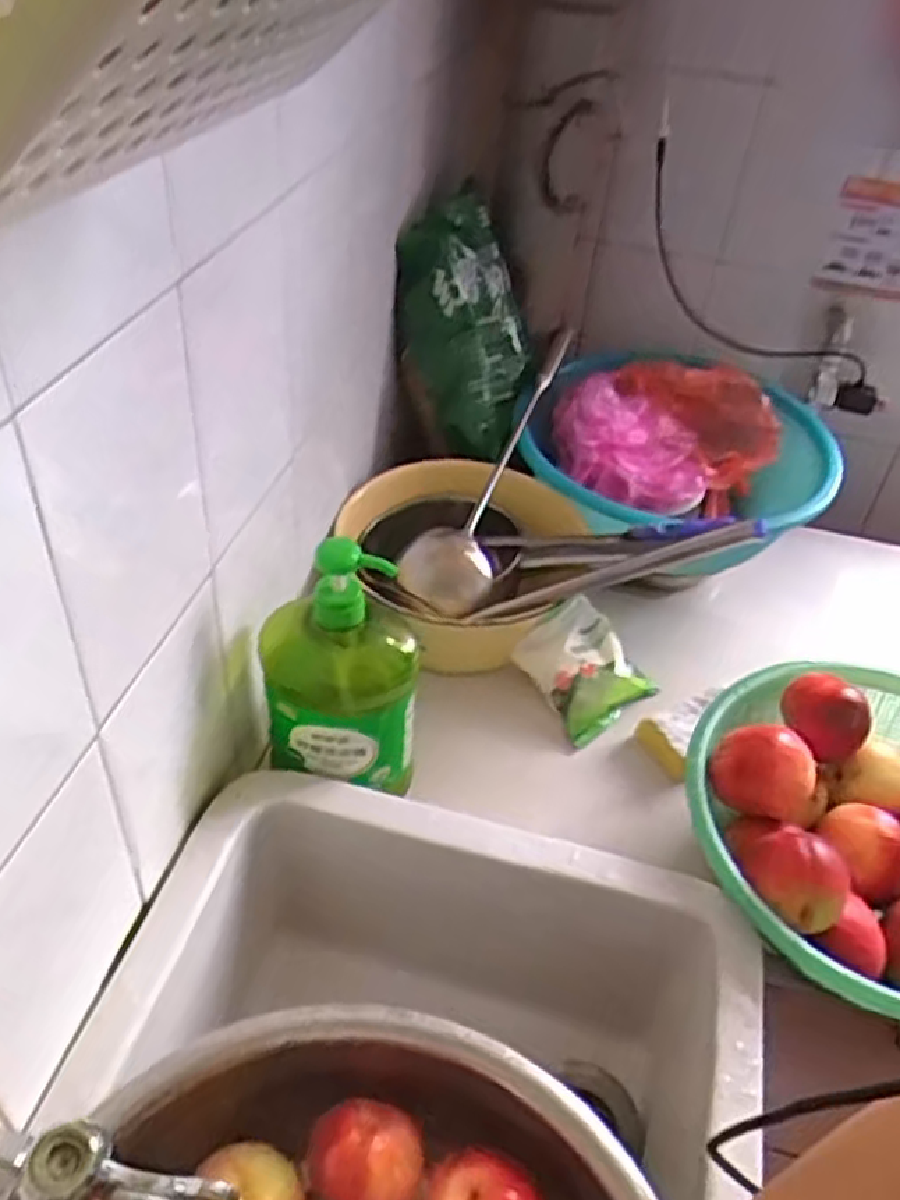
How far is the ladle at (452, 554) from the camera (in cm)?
92.3
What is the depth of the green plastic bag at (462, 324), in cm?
95.3
